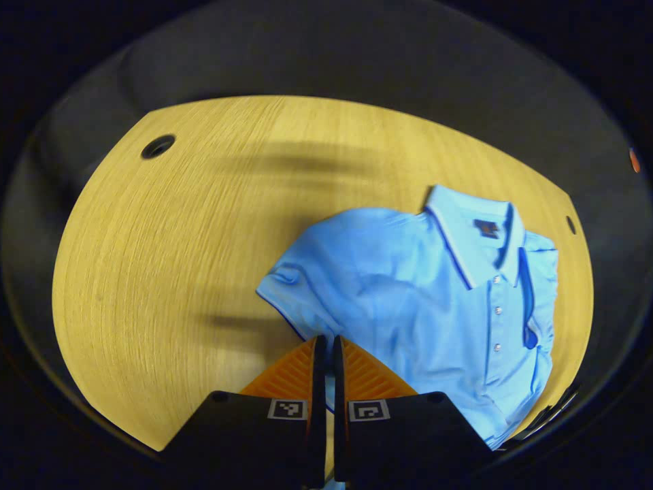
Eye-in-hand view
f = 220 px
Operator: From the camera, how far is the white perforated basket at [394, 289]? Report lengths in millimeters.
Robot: I don't see a white perforated basket.
